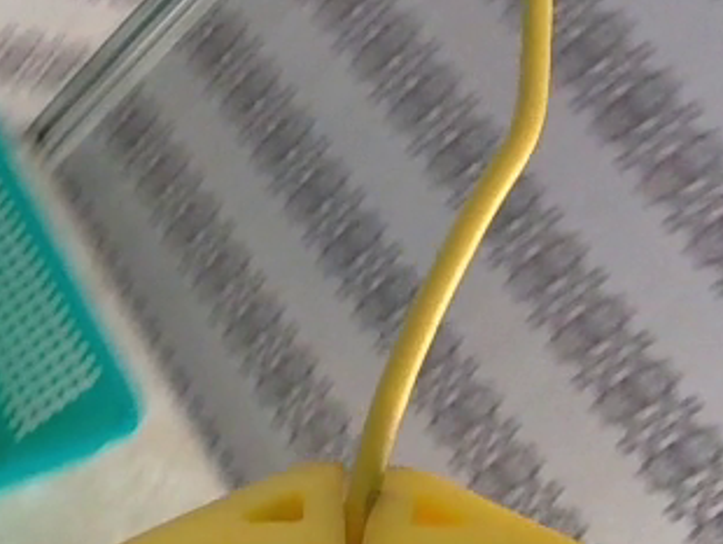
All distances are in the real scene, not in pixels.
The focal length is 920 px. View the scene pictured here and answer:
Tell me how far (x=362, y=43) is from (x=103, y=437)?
406 millimetres

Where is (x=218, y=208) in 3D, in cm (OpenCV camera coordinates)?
(-14.0, -6.3, 89.6)

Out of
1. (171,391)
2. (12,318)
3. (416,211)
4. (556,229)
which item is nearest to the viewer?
(12,318)

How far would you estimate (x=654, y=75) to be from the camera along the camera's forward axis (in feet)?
2.296

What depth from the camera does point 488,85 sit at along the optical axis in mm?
761

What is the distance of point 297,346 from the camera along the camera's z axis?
869 millimetres

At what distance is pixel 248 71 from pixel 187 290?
0.743 ft

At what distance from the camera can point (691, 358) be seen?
71.2 centimetres

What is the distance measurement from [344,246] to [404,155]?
0.334 feet

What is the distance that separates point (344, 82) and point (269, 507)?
76.2 centimetres

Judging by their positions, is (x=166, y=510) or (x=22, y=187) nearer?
(x=22, y=187)

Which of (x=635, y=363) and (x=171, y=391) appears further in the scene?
(x=171, y=391)

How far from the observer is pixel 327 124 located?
2.733 ft

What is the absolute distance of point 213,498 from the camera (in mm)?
819

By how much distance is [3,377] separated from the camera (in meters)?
0.687

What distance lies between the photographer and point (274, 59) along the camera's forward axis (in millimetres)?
852

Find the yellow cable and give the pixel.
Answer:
(451, 239)

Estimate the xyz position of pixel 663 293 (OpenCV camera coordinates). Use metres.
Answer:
(0.233, 0.015, 0.716)
